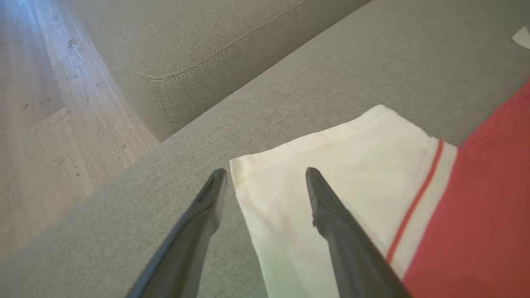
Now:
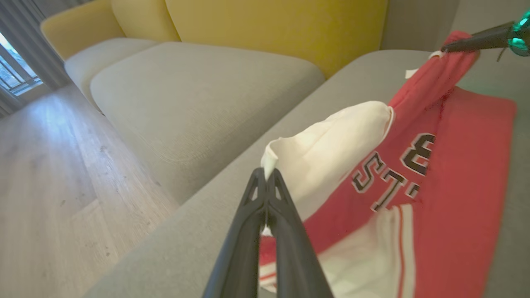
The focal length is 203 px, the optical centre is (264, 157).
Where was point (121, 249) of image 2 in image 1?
[93, 171]
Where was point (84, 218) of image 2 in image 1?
[50, 128]
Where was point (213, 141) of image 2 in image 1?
[204, 53]
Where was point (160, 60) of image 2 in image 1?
out of view
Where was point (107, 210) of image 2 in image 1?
[76, 122]
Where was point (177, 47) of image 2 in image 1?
out of view
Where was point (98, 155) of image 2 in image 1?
[65, 51]
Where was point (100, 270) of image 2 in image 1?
[69, 191]
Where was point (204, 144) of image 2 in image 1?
[190, 55]
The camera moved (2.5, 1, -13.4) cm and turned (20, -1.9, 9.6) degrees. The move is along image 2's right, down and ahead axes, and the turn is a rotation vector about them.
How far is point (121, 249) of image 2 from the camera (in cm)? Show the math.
Same point in image 1: (93, 171)
Lens distortion: too large to triangulate
Depth by eye ≈ 68.3 cm
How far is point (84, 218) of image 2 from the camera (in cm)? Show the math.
Same point in image 1: (50, 128)
Lens distortion: too large to triangulate
Depth by eye ≈ 81.2 cm
